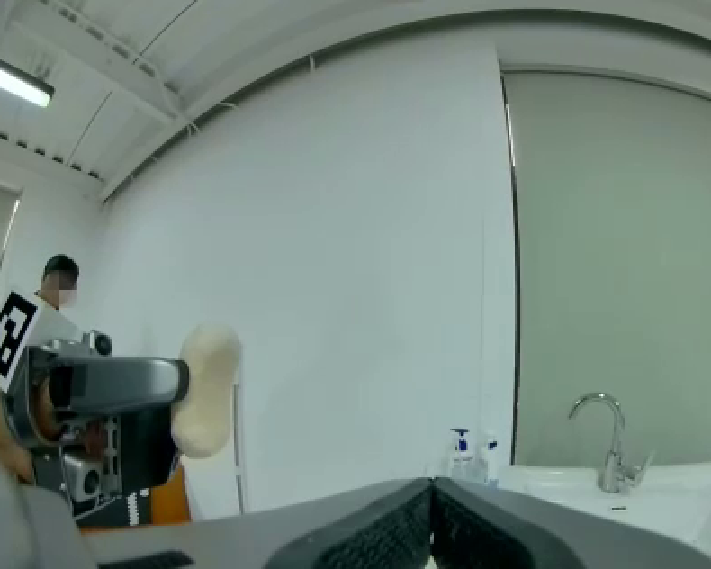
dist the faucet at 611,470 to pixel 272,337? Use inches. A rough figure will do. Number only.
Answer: 45
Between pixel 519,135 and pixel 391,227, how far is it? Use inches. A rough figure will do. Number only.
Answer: 27
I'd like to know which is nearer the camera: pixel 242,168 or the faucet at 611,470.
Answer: faucet at 611,470
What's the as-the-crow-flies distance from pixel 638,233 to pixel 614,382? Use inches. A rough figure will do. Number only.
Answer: 22
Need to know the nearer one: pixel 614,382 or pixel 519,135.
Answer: pixel 614,382
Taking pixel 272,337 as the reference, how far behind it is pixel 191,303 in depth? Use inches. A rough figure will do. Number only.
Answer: 14
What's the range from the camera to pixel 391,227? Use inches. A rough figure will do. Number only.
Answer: 35
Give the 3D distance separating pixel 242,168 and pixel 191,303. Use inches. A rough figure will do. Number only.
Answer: 28
